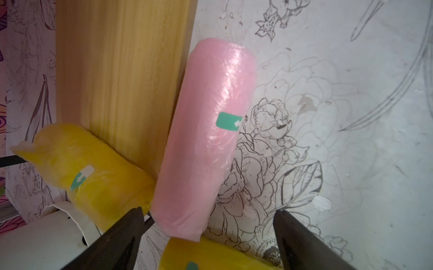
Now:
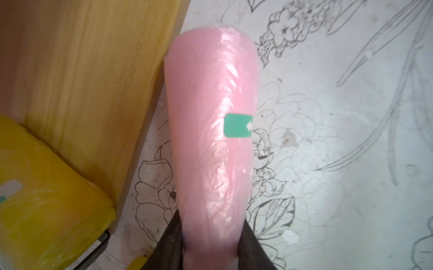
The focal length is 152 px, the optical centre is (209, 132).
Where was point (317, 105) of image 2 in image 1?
[331, 64]
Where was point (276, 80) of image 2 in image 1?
[285, 50]
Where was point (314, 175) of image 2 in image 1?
[339, 136]
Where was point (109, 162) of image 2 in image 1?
[150, 150]
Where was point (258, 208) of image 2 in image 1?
[284, 176]
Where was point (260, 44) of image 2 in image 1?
[265, 20]
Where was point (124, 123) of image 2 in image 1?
[157, 116]
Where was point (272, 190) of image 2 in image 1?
[296, 157]
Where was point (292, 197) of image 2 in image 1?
[318, 162]
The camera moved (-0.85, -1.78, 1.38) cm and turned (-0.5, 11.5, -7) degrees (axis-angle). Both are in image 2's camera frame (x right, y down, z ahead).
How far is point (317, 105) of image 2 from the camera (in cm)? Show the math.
In image 1: (331, 64)
Lens distortion: small
Corrected for the turn = (331, 64) rotated by (0.5, -11.5, 7) degrees = (294, 83)
Shift in x = 294 - 317 = -23 px
Pixels from centre = 294 - 209 = 85 px
Depth = (focal length * move right - pixels from centre * move ahead) / shift = (152 * (-0.85) - 85 * 1.38) / (-23) = (-129.2 - 117.3) / (-23) = -246.5 / (-23) = 10.7 cm
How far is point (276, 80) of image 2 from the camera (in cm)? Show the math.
In image 1: (285, 50)
Lens distortion: small, but non-square pixels can throw off triangulation
Depth ~ 11.0 cm
